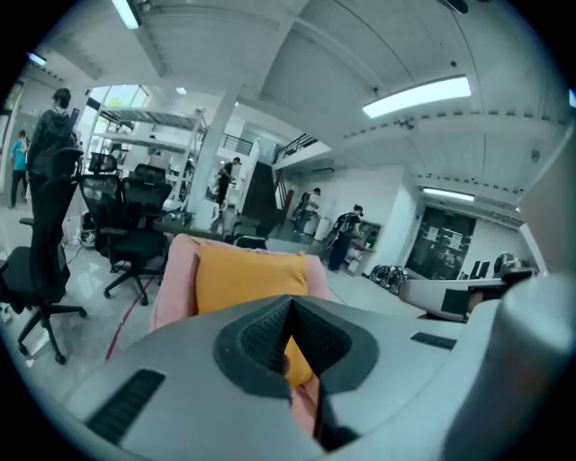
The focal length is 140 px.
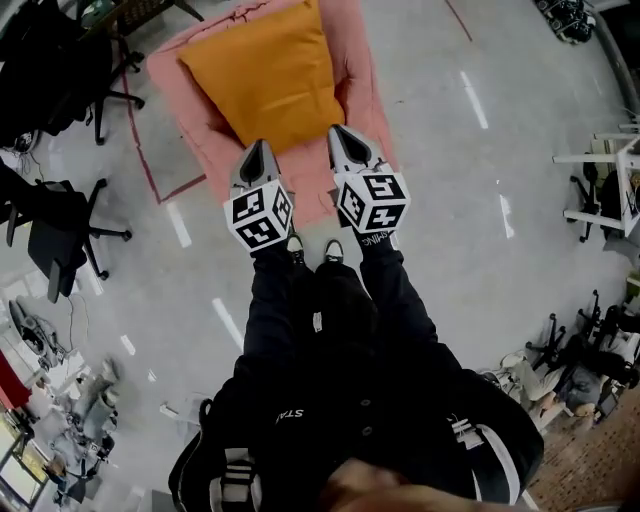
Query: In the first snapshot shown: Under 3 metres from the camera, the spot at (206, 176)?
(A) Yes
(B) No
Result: (A) Yes
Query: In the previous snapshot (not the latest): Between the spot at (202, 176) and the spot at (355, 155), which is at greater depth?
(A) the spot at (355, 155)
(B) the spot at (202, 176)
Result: (A) the spot at (355, 155)
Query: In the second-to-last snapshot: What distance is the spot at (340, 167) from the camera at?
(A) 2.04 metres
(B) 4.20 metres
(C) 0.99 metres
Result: (B) 4.20 metres
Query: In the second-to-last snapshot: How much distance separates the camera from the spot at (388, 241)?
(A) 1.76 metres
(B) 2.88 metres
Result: (B) 2.88 metres
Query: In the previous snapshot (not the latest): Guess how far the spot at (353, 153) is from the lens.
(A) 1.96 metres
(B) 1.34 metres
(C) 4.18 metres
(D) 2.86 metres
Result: (D) 2.86 metres
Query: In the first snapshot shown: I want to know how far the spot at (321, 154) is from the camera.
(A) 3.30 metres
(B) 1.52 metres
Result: (A) 3.30 metres
